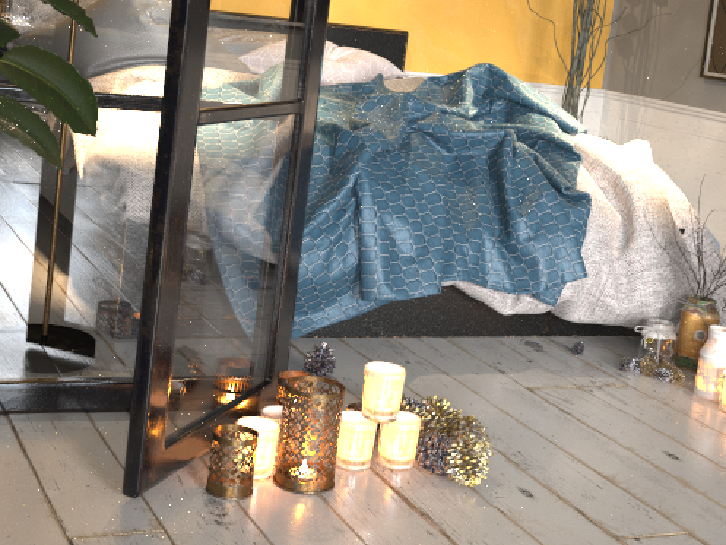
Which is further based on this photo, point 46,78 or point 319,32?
point 319,32

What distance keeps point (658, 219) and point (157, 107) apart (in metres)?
1.70

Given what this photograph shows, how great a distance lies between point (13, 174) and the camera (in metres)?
2.48

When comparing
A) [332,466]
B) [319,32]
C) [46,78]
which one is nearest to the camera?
[46,78]

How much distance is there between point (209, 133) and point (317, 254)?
0.99m

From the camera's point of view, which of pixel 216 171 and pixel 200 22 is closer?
pixel 200 22

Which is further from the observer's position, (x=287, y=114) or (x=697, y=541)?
(x=287, y=114)

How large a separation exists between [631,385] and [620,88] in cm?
302

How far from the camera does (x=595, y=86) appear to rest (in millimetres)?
6176

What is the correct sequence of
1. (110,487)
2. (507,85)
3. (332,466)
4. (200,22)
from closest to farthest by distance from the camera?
(200,22) < (110,487) < (332,466) < (507,85)

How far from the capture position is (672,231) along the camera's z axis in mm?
3708

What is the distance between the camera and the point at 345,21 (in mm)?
5549

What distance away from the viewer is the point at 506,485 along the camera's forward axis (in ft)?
8.35

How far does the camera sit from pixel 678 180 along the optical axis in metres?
5.72

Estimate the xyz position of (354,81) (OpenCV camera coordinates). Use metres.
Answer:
(-0.03, -0.68, 4.53)

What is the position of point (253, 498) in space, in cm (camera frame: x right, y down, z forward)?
(-19, 40, 233)

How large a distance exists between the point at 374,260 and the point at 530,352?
57 cm

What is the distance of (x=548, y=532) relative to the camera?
2.36 m

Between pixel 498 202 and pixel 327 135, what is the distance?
52 cm

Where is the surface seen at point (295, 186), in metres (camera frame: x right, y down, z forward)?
(-0.14, -0.18, 2.67)

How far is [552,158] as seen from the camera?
375 cm

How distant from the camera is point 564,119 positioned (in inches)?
154

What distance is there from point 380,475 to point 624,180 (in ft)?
5.12
